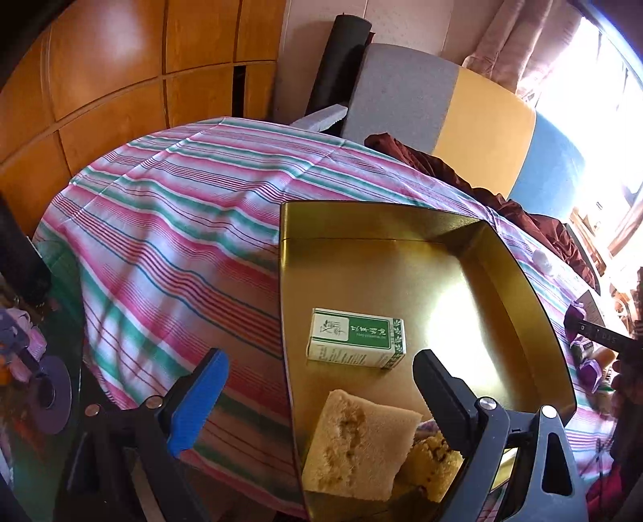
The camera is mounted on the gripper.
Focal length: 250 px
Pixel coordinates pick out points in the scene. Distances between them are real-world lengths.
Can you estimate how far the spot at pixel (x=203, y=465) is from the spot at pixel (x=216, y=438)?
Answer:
2.6 centimetres
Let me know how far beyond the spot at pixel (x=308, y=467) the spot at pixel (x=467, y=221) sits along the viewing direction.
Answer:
16.1 centimetres
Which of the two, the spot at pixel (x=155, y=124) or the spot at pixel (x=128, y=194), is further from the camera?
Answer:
the spot at pixel (x=155, y=124)
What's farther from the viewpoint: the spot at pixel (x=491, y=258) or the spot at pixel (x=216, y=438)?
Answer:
the spot at pixel (x=491, y=258)
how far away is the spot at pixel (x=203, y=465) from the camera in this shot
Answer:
12.6 centimetres
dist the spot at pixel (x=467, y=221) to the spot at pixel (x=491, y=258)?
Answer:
6.0 centimetres
